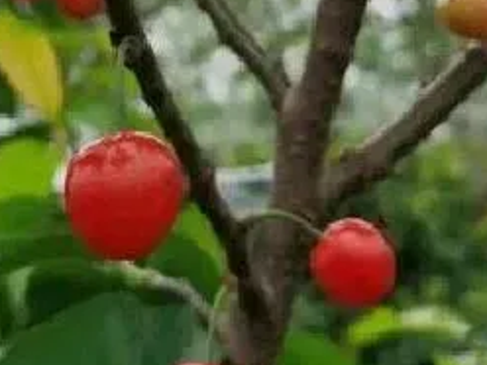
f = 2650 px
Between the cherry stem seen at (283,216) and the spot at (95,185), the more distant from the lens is the cherry stem seen at (283,216).
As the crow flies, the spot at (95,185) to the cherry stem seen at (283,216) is 69 mm.
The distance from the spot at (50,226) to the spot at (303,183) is 55 mm.
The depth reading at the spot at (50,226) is 487 mm.
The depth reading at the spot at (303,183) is 457 mm.
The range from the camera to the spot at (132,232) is 383 mm.
